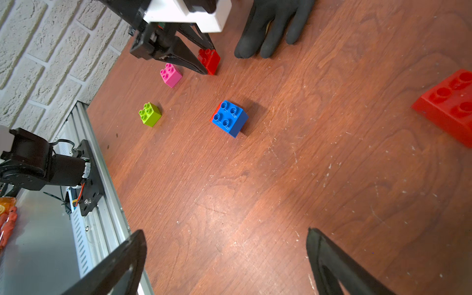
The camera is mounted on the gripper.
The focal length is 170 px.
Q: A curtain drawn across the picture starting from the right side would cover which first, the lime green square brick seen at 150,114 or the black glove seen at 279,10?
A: the black glove
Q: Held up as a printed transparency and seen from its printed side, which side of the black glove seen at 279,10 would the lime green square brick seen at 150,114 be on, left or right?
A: left
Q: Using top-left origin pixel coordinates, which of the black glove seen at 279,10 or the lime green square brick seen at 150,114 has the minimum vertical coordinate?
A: the black glove
